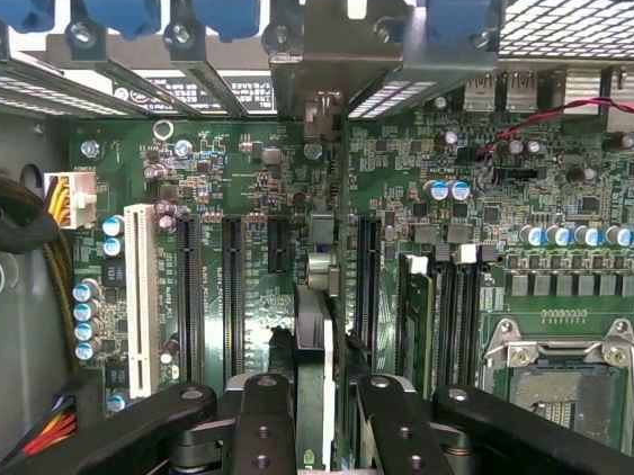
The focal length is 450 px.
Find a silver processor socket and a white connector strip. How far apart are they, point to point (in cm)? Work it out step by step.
Silver processor socket: pixel (565, 356), depth ≈ 20.9 cm
White connector strip: pixel (141, 295), depth ≈ 19.5 cm
Offset across the image ≈ 19.9 cm
Depth offset = 20.9 − 19.5 = 1.4 cm
Straight-line distance = √(offset across the image² + depth offset²) = √(19.9² + 1.4²) = 19.9 cm
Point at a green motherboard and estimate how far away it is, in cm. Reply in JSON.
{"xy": [273, 159], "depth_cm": 19.9}
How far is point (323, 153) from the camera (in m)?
0.20
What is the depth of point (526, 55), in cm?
15.9
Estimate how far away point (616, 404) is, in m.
0.21
